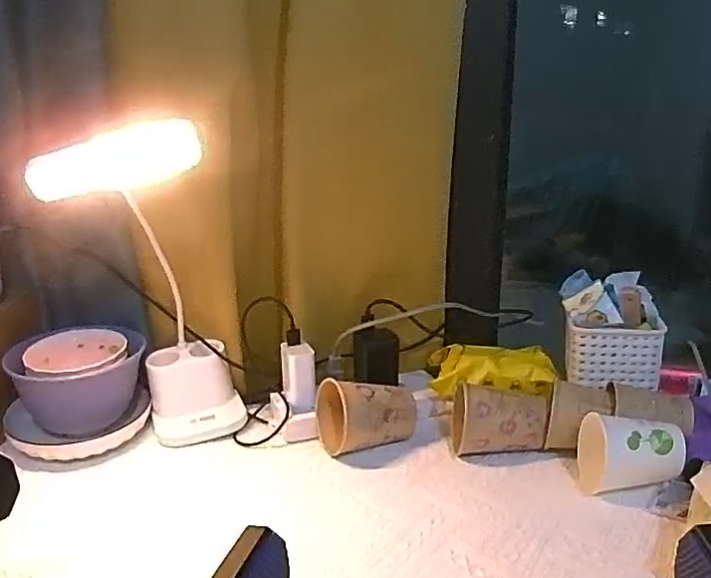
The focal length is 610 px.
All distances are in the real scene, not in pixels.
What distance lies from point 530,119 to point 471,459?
1.294 ft

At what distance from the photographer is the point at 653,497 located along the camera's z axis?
46.4 centimetres

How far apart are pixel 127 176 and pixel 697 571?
0.50m

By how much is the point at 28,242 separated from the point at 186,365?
26.9cm

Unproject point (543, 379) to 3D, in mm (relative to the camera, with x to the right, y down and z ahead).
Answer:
(195, 93, 611)

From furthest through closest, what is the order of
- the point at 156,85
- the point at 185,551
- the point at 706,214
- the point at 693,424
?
the point at 706,214
the point at 156,85
the point at 693,424
the point at 185,551

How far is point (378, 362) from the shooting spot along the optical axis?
0.64 m

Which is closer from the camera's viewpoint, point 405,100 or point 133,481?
point 133,481

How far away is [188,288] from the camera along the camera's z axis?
647mm

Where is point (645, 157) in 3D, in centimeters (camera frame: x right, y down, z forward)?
(36.3, -17.8, 71.2)

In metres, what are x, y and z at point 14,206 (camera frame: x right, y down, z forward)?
(-0.420, -0.110, 0.661)

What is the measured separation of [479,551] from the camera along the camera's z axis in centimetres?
42.4

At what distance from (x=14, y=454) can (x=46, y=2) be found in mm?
485

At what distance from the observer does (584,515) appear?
456 mm

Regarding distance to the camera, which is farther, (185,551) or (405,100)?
(405,100)

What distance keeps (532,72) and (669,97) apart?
7.91 inches

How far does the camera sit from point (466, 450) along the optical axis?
0.55 m

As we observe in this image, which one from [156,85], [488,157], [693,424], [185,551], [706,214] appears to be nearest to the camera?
[185,551]

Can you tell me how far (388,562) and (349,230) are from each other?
1.140 feet

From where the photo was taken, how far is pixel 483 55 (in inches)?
25.64

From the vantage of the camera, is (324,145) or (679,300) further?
(679,300)

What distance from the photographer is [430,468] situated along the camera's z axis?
0.55m

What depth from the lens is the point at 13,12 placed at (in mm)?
588
